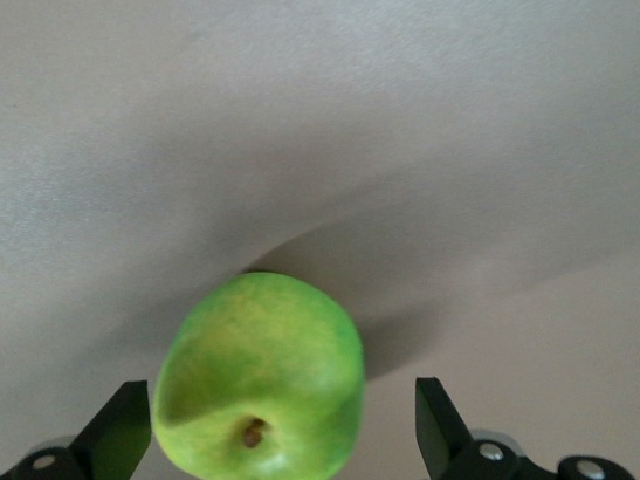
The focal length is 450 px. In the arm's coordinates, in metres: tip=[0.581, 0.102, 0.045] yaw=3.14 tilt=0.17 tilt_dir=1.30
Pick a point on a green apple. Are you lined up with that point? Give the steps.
Green apple: pixel (261, 383)
Spot straight below the gripper: (283, 388)
Gap right in the picture ~ -0.005 m
Gap up in the picture ~ 0.014 m
Picture right, in the arm's axes = (cos(yaw), sin(yaw)) = (cos(3.14), sin(3.14)) = (-1.000, 0.002)
Picture up, in the arm's axes = (-sin(yaw), cos(yaw)) = (-0.002, -1.000)
Move = gap right * picture right + gap up * picture up = -0.005 * (-1.000, 0.002) + 0.014 * (-0.002, -1.000) = (0.005, -0.014) m
Goal = tip + move = (0.581, 0.102) + (0.005, -0.014) = (0.586, 0.088) m
Distance to move = sqrt(0.005**2 + (-0.014)**2) = 0.015 m
Lined up (within 0.02 m)? 0.015 < 0.02, so yes
